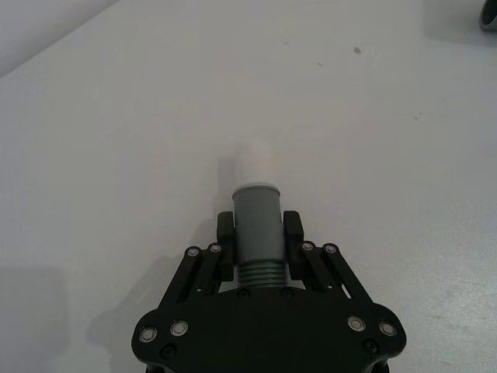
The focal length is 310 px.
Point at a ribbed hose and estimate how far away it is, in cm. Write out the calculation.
Position in the image: (259, 273)
Opposite edges: (238, 273), (286, 273)
Apparent span = 286 − 238 = 48 px
Physical span ≈ 2.3 cm
Depth = focal length × physical span / apparent span = 310 × 2.3 / 48 = 14.9 cm
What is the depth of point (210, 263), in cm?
13.9
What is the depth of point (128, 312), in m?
0.163
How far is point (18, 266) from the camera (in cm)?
17.7
